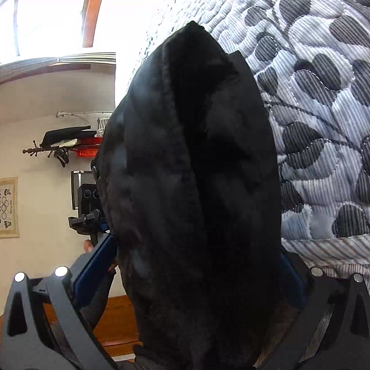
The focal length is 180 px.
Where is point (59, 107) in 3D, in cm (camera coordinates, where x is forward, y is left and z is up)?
(203.4, 199.8, 122.3)

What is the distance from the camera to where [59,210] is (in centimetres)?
200.6

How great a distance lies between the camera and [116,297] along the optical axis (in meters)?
2.322

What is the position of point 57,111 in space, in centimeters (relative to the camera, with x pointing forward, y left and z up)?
(207.6, 207.0, 118.8)

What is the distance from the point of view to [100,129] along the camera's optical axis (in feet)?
7.711

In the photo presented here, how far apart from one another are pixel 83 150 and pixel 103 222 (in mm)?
2202

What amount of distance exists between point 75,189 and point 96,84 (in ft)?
5.050

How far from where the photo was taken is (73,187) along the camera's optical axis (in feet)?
5.548

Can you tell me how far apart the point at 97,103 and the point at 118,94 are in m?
1.932

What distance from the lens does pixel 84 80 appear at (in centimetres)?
183.8

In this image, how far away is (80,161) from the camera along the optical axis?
7.355 ft

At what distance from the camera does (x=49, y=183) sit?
6.452 feet

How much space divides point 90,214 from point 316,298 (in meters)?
0.349

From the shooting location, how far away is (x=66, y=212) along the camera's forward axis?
6.721 ft

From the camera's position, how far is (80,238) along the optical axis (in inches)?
83.33

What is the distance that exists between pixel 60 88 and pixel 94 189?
2.520 m

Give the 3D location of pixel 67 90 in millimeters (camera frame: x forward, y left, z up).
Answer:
(1865, 1729, 1382)

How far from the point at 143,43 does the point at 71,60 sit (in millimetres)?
1819

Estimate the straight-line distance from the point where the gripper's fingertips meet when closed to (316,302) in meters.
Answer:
0.099
